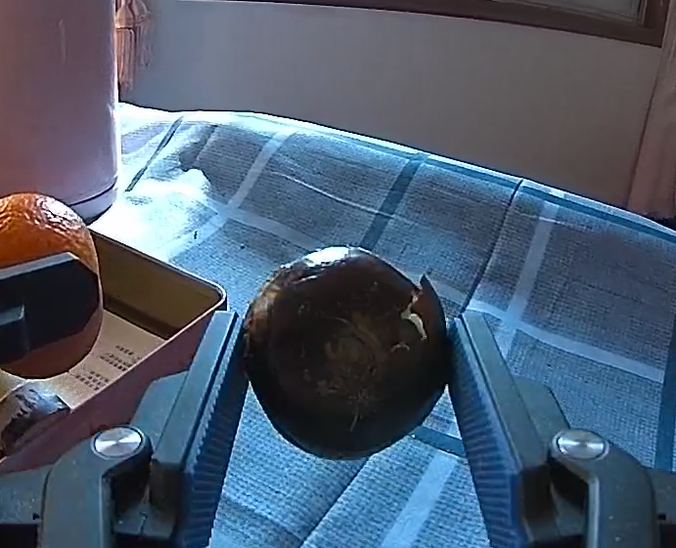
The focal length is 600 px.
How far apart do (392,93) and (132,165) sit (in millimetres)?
1054

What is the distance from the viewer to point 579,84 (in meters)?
1.810

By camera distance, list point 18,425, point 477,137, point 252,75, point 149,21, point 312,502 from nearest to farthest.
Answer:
1. point 18,425
2. point 312,502
3. point 149,21
4. point 252,75
5. point 477,137

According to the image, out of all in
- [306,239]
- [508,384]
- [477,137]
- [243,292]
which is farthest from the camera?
[477,137]

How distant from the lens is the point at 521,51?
1600mm

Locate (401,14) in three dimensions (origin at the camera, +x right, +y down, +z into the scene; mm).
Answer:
(153, -613, 1327)

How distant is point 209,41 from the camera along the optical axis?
3.677ft

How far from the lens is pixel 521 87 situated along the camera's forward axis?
1666 millimetres

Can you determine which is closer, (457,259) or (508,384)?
(508,384)

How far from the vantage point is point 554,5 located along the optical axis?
5.305ft

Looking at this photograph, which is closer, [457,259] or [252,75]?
[457,259]

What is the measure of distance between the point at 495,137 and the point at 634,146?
0.850 m

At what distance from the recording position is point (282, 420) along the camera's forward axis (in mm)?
116

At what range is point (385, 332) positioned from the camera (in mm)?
114

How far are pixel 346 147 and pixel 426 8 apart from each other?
108.5cm

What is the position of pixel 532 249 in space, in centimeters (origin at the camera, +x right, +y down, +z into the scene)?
(12.4, -1.3, 37.0)

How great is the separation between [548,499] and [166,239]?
1.131 ft

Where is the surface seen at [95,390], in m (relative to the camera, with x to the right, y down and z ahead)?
(-0.112, 0.058, 0.263)

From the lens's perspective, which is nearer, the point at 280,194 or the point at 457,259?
the point at 457,259

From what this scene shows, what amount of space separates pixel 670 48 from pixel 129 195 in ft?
7.275

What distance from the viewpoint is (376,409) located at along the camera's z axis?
0.363ft

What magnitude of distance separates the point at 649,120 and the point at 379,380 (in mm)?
2397

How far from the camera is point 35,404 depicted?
17.3 cm
